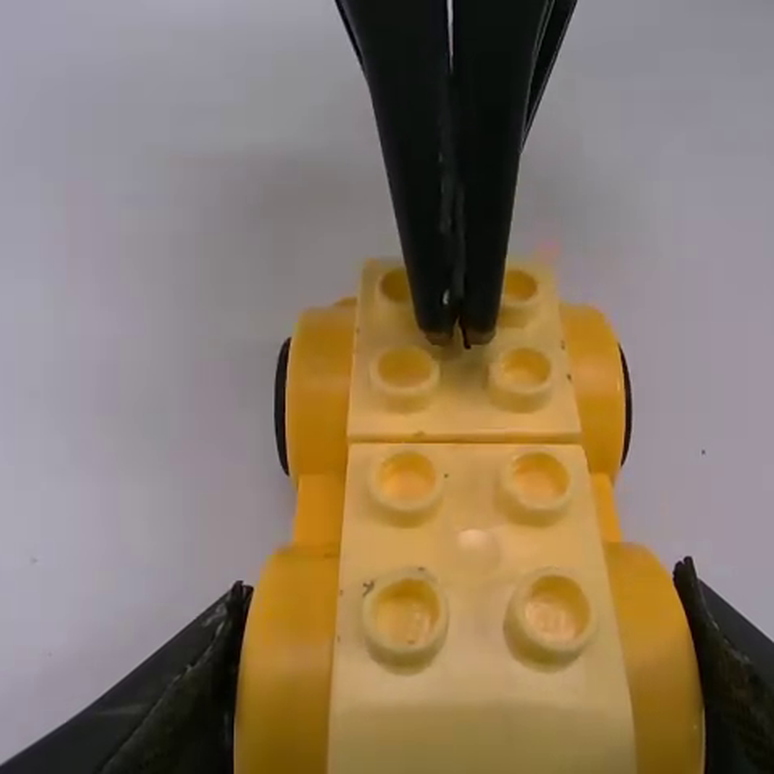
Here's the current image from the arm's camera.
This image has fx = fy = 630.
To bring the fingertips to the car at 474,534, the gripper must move 0.4 cm right, 2.3 cm up and 0.8 cm back.
